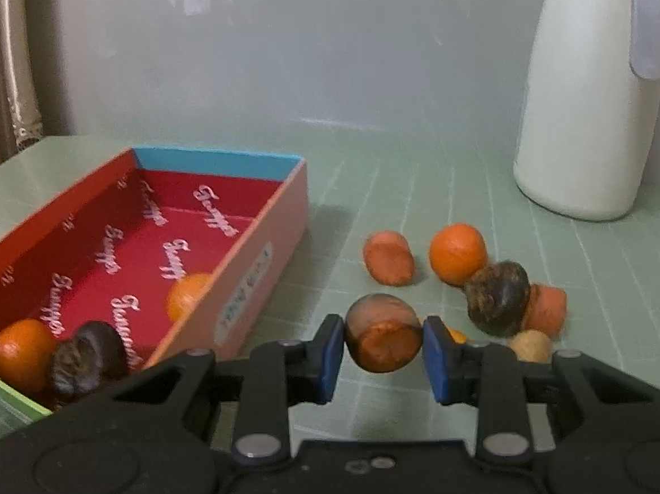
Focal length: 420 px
For someone facing the lens head-on, which arm, right or left, could reach the white jug without crossing their body?
left
To correct an aim that landed on the small orange located at (457, 251) when the white jug was the target, which way in the image should it move, right or left?
right
With y measured upward from the image's bottom edge, is the y of the white jug greater than the y of the dark brown fruit located at (498, 289)?
yes
Is the white jug more likely than the dark brown fruit located at (498, 289) to fit entirely within the robot hand?
no
